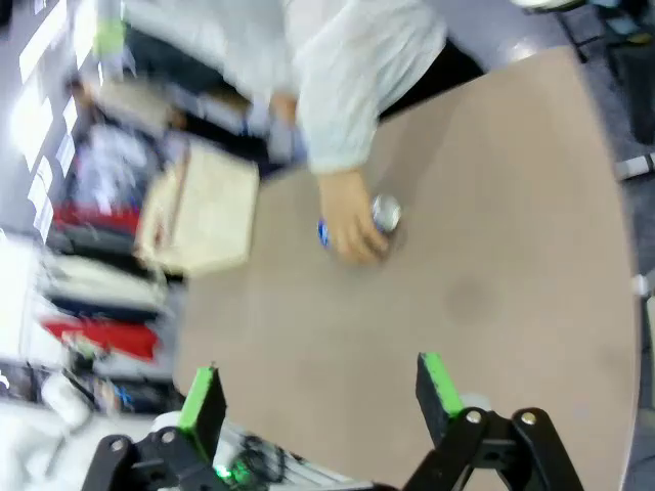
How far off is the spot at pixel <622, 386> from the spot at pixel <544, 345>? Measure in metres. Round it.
0.10 metres
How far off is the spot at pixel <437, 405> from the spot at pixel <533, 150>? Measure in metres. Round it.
0.40 metres
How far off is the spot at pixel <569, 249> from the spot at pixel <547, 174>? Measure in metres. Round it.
0.10 metres
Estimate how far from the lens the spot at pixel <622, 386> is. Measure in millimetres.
264 millimetres
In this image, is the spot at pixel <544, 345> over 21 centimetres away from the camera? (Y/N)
Y
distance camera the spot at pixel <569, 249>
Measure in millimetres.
343 millimetres
